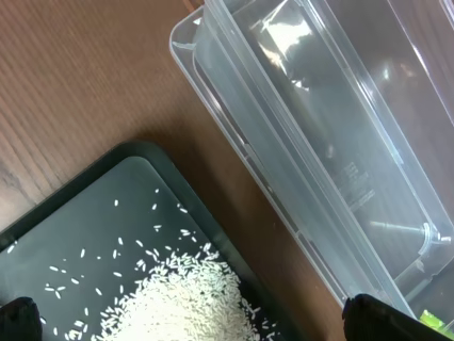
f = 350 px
Euclidean distance to the black tray @ 134,177 from fingertips	0.200 m
